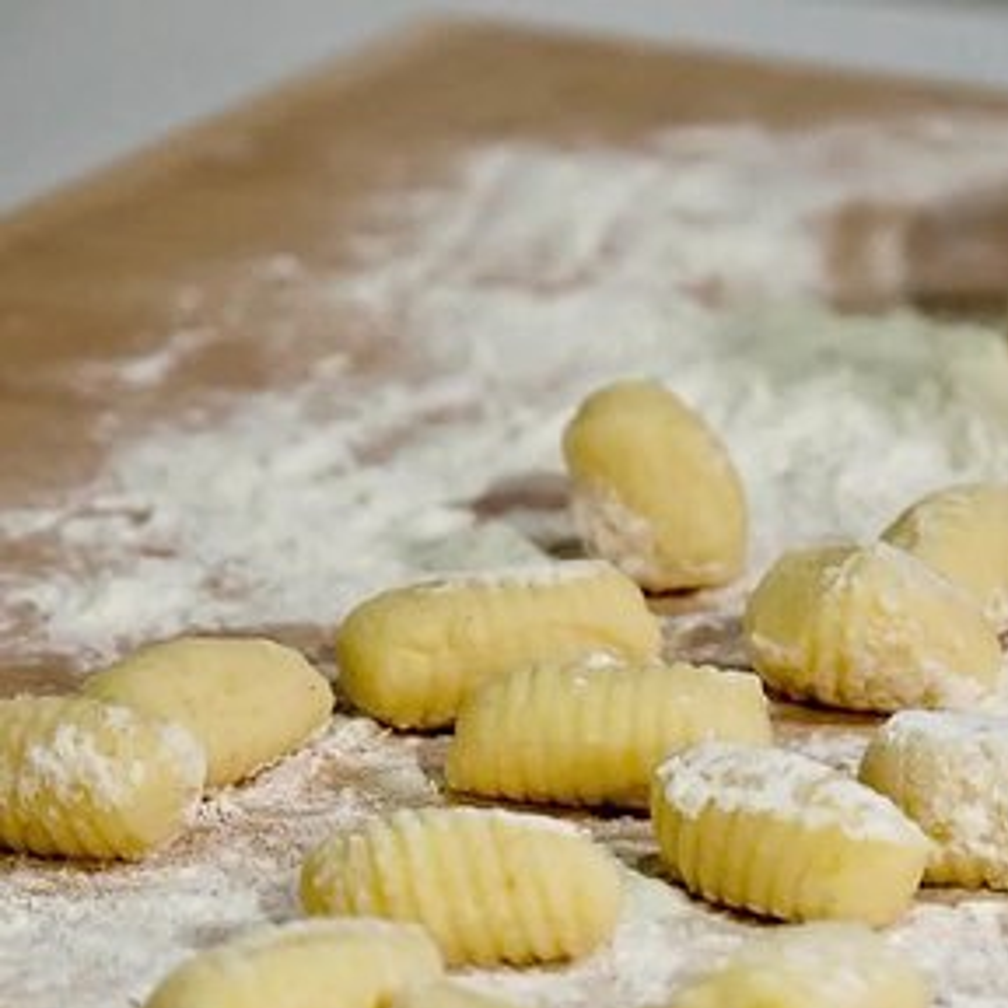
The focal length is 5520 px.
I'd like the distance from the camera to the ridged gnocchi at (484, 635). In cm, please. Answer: 60.8 cm
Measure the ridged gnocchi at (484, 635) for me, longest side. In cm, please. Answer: 3.4 cm
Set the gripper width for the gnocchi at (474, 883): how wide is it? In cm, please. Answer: 1.6 cm
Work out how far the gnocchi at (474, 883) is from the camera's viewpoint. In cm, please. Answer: 55.2 cm
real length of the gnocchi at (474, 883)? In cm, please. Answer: 3.2 cm
